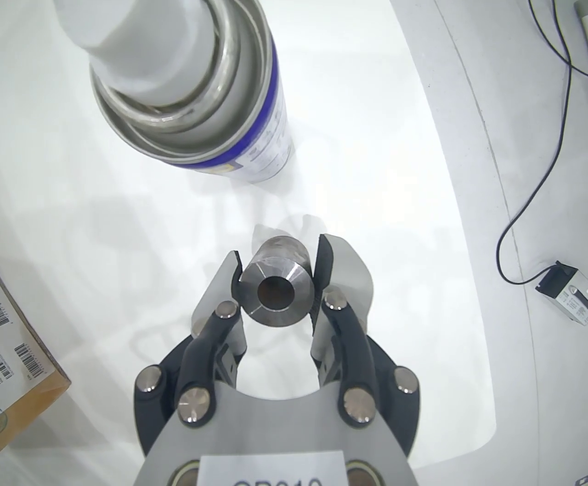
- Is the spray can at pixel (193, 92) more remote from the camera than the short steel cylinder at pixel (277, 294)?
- no
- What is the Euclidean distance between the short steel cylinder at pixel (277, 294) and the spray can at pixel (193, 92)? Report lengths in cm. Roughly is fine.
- 8 cm
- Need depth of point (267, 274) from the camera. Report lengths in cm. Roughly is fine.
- 10 cm
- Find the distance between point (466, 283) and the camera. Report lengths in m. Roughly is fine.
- 0.15 m
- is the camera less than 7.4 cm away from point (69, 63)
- no
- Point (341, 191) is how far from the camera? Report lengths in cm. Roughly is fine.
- 14 cm
